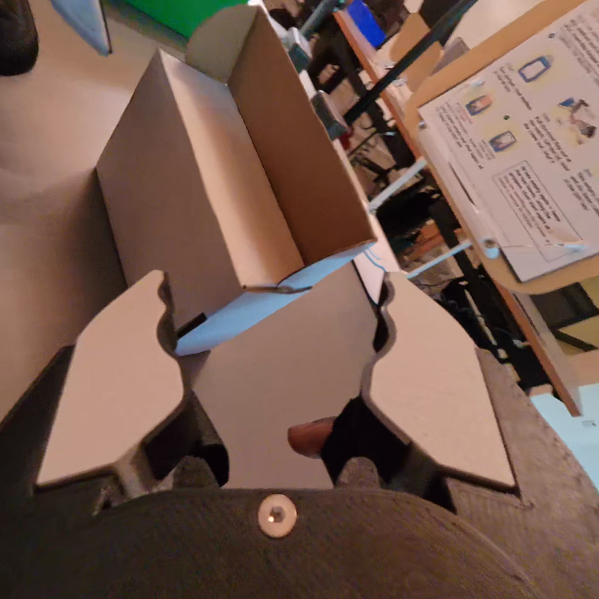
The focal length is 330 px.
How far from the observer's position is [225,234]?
0.152 meters

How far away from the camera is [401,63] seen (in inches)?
55.73

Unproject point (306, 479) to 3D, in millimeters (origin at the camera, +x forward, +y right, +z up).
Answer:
(262, 4, -142)

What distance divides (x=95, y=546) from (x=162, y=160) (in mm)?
181

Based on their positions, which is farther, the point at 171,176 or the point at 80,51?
the point at 80,51

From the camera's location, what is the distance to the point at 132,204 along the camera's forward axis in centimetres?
20.0

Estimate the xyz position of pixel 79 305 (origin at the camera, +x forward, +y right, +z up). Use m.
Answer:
(0.187, -0.133, -0.003)

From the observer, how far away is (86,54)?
27.2 cm

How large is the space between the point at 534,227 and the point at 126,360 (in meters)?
0.483

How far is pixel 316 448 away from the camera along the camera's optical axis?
0.212m

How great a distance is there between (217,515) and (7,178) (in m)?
0.238

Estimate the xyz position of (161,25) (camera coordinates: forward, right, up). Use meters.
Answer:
(0.384, -0.173, 0.341)

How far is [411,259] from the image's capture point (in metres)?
2.736

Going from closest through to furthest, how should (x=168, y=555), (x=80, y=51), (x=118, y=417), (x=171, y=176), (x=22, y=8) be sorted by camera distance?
(x=168, y=555) → (x=118, y=417) → (x=171, y=176) → (x=22, y=8) → (x=80, y=51)

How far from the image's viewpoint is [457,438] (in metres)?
0.068

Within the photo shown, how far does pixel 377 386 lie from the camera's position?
78 mm

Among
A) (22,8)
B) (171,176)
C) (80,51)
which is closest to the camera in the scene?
(171,176)

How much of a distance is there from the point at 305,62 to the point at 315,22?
0.292 metres

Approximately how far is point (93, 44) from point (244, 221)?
103mm

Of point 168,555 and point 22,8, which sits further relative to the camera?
point 22,8

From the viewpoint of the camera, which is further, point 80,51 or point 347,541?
point 80,51

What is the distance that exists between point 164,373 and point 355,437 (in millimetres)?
138

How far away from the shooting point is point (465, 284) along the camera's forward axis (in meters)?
2.014
